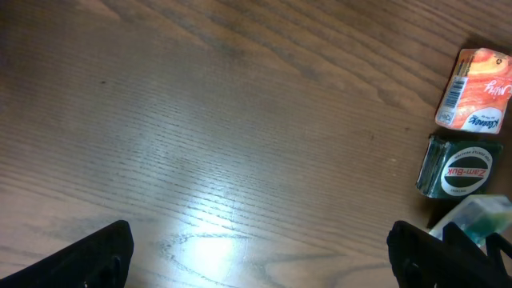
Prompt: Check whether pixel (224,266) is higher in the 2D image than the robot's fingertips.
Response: no

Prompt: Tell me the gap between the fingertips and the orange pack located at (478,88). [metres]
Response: 0.259 metres

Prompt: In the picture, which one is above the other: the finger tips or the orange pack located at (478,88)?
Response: the orange pack located at (478,88)

